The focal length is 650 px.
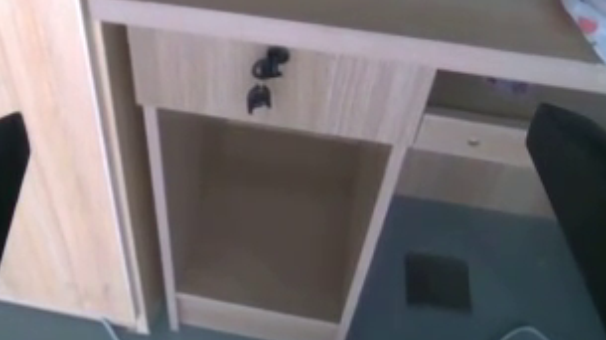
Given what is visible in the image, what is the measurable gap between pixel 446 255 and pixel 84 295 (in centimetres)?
61.8

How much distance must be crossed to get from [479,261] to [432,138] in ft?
1.947

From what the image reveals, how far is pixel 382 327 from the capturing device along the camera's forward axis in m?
1.078

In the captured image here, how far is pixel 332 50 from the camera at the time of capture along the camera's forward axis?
555 mm

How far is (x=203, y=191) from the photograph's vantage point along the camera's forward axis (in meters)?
1.010

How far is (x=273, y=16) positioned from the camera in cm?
54.4

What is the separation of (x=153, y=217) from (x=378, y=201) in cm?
30.7

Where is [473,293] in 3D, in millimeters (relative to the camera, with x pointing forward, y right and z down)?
(1135, 278, 206)

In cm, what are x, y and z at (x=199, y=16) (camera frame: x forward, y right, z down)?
(54.3, -8.9, -12.9)

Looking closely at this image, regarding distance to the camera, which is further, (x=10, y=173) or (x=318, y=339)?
(x=318, y=339)

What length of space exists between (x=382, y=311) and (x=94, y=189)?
0.556m

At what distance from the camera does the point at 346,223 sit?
106.1 cm

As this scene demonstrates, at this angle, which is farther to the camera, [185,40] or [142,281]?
[142,281]

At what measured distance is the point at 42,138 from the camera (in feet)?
2.203

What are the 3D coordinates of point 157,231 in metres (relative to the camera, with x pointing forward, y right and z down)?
(0.884, -0.203, 0.087)

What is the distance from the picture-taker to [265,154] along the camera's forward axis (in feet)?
3.690

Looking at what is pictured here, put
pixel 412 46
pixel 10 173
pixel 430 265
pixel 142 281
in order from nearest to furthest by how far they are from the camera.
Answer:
pixel 10 173, pixel 412 46, pixel 142 281, pixel 430 265

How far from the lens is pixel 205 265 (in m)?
0.986

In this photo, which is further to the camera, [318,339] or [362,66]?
[318,339]

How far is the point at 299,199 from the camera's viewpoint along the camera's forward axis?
1.078 meters

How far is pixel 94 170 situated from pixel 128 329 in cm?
40.0

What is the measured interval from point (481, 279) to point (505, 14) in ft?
2.195

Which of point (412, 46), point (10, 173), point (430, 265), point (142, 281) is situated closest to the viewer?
point (10, 173)
